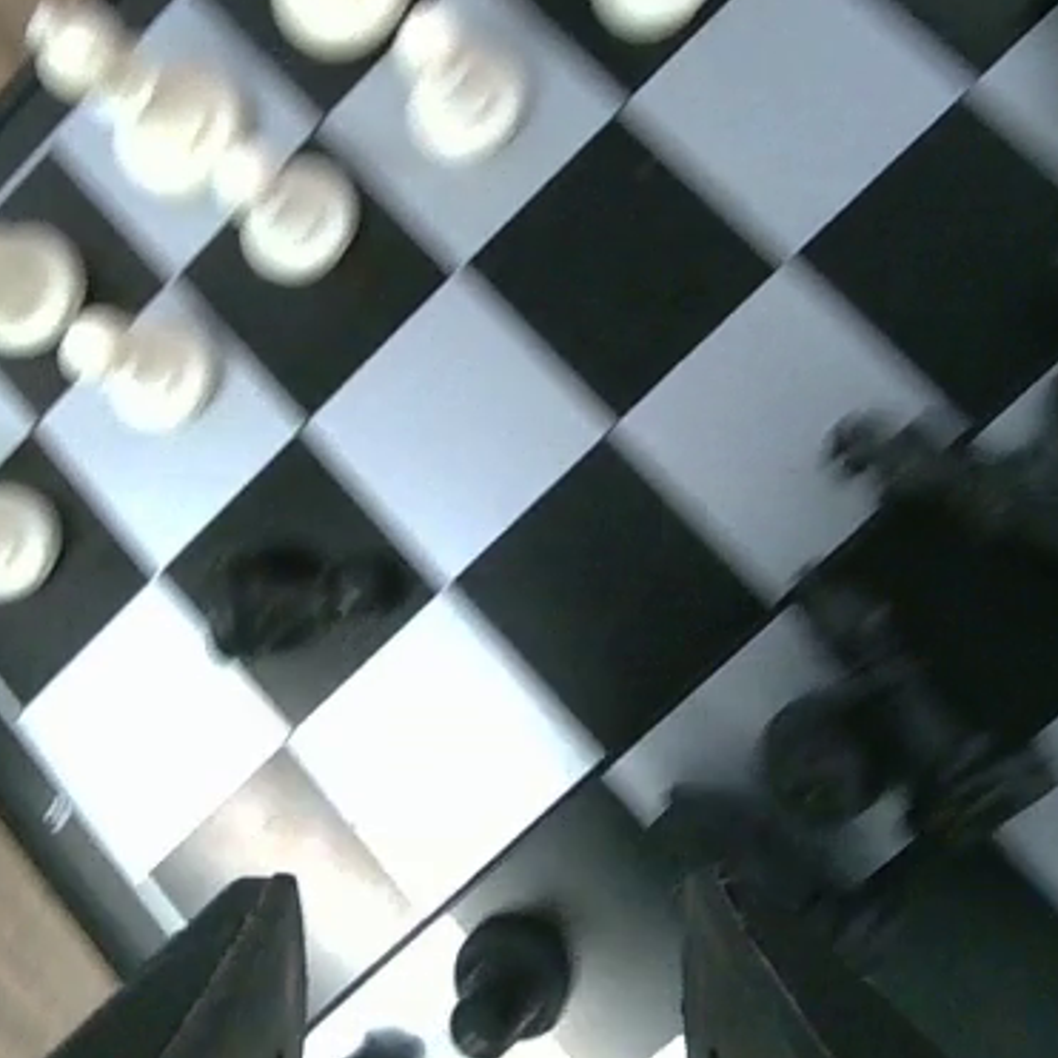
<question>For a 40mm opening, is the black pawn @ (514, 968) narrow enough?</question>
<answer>yes</answer>
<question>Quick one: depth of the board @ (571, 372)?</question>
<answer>15.2cm</answer>
